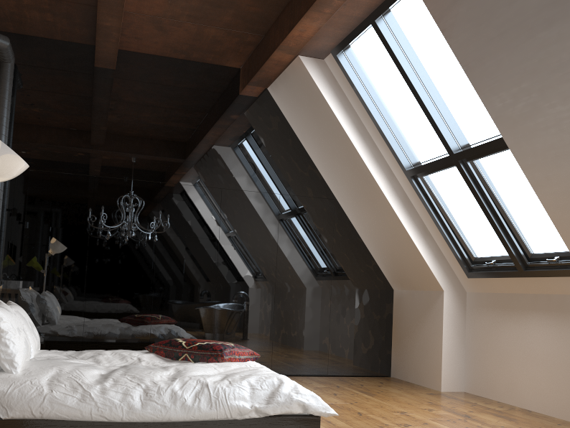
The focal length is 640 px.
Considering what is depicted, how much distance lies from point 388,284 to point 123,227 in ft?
10.1

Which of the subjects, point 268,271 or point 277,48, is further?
point 268,271

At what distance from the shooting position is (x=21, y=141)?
20.9 feet

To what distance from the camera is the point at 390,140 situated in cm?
607

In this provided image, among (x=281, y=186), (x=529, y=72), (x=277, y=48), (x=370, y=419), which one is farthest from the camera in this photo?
(x=281, y=186)

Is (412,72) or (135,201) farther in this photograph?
(135,201)

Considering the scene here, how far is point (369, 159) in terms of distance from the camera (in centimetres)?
629

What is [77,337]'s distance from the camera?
20.8 ft

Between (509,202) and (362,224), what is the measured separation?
2.16 metres

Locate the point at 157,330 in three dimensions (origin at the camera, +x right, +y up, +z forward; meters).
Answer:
(-1.32, -1.21, 6.57)

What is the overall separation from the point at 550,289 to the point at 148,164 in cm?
408

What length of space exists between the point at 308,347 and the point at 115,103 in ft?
11.0

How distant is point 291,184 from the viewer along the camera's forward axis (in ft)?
23.6

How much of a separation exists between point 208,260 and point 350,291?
5.51 ft

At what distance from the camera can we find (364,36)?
5591mm

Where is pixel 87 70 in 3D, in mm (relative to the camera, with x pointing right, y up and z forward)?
(-2033, 1475, 6639)

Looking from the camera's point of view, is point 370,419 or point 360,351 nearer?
point 370,419

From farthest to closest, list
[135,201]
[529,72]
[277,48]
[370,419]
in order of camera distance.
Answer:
1. [135,201]
2. [277,48]
3. [370,419]
4. [529,72]

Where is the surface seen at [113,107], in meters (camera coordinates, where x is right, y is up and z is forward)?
(-1.79, 1.11, 6.67)

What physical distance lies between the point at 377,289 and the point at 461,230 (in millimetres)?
1600

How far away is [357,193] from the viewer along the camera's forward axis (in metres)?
6.78

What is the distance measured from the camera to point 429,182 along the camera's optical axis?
6.02 metres

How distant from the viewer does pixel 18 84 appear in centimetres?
642
